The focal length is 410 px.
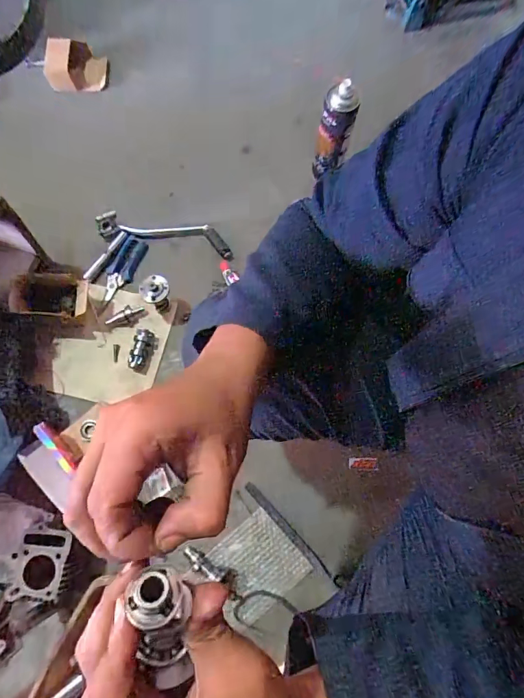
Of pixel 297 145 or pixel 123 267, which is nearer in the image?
pixel 123 267

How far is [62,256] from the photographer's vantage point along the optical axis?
84.0 centimetres

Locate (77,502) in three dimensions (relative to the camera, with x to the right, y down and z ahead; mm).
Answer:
(-91, 75, 200)

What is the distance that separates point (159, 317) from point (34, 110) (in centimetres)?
69.2

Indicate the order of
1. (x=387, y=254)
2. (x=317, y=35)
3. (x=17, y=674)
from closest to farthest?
(x=387, y=254) < (x=17, y=674) < (x=317, y=35)

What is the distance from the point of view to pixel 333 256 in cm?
37.5

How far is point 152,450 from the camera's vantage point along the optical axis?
204 mm

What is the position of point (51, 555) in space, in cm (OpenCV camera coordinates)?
(-32.4, 31.7, 62.5)

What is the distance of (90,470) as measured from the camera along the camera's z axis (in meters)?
0.205

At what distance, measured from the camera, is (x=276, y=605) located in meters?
0.674

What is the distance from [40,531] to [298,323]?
1.777ft

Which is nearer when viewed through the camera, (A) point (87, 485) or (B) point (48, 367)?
(A) point (87, 485)

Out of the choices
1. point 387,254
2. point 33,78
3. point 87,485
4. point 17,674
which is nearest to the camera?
point 87,485

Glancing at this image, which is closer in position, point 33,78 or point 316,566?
point 316,566

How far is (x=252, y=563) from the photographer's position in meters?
0.707

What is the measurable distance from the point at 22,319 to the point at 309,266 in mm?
580

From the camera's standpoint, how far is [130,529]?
19.5 cm

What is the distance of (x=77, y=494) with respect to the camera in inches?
7.87

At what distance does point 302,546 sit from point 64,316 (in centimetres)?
59.6

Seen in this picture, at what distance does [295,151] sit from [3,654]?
1174 mm

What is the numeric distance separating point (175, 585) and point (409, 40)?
137.4 centimetres

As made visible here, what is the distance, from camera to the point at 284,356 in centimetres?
41.3

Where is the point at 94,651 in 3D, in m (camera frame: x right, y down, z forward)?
(-0.083, 0.150, 0.201)
